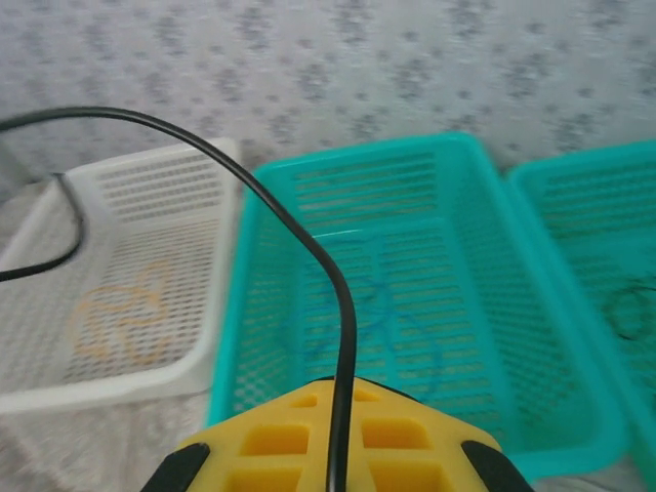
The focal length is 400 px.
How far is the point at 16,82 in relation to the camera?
2.035ft

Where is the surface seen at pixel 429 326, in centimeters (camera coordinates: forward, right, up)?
(40.7, 10.2, -8.1)

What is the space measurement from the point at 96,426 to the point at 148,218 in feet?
0.97

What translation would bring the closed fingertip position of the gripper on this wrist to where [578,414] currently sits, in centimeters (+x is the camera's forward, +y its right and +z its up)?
(16.2, 16.0, -7.3)

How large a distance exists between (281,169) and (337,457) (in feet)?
1.42

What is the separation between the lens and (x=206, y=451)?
62 mm

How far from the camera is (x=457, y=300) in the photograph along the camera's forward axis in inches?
16.65

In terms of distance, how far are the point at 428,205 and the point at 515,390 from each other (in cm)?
23.7

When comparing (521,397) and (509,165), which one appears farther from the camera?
(509,165)

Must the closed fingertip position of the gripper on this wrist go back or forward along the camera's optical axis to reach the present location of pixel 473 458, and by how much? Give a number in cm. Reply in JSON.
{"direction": "back", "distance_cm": 3.5}

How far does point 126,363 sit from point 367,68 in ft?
1.38

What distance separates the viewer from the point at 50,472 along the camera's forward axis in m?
0.38

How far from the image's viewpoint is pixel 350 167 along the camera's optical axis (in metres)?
0.47

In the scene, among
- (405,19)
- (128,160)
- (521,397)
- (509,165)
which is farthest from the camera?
(128,160)

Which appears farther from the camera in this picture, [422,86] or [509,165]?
[509,165]

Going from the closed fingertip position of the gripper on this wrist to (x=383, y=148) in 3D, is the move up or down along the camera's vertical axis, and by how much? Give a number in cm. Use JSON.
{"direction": "up", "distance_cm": 14.8}

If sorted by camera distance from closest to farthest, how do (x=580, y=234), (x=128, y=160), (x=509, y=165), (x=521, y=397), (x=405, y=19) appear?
(x=521, y=397), (x=405, y=19), (x=580, y=234), (x=509, y=165), (x=128, y=160)

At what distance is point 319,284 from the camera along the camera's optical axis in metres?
0.47

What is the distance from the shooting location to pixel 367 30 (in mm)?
414

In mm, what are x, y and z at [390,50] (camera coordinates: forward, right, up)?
(423, 64, 208)

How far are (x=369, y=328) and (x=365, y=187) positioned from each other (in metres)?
0.17

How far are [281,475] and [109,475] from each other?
40.4cm

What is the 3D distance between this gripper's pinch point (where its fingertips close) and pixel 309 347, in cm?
32.9

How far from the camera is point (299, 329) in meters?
0.43

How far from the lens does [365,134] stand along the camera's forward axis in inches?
19.95

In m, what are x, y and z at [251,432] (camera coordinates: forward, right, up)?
(0.070, -0.014, -0.032)

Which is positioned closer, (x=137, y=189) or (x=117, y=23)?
(x=117, y=23)
